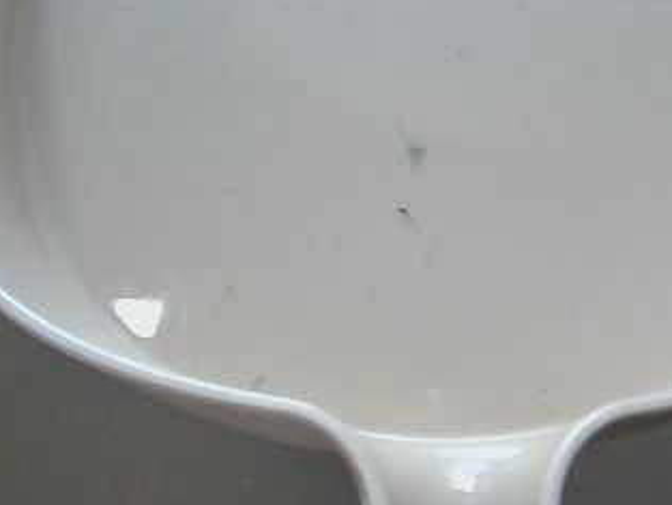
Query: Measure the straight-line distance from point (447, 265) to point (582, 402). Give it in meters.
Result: 0.042 m
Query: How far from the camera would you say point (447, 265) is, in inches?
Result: 8.6 in
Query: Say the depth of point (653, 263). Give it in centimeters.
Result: 22.2 cm
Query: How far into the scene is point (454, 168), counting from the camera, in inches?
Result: 9.0 in
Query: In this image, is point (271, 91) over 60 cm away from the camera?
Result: No
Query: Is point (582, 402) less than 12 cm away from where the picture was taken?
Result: No
